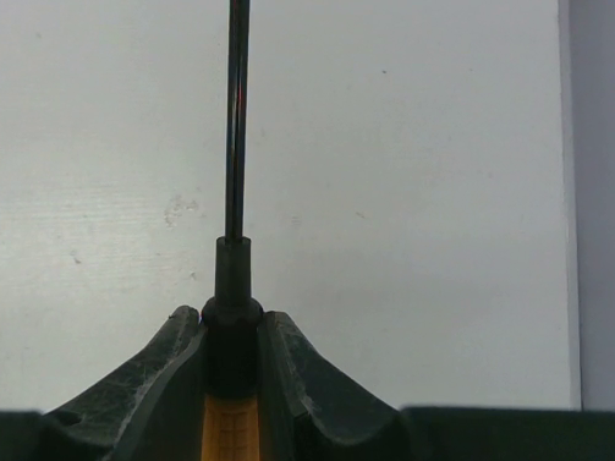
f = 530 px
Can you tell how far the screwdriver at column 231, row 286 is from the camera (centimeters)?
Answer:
Estimated at 13.7cm.
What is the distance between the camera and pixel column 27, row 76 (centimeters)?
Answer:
Depth: 40.2cm.
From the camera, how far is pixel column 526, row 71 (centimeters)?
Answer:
Roughly 48.2cm from the viewpoint.
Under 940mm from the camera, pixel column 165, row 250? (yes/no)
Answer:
Yes.
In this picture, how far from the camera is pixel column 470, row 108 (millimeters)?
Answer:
Close to 471mm.
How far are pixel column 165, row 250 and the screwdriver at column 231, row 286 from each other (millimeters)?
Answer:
The distance is about 296mm.
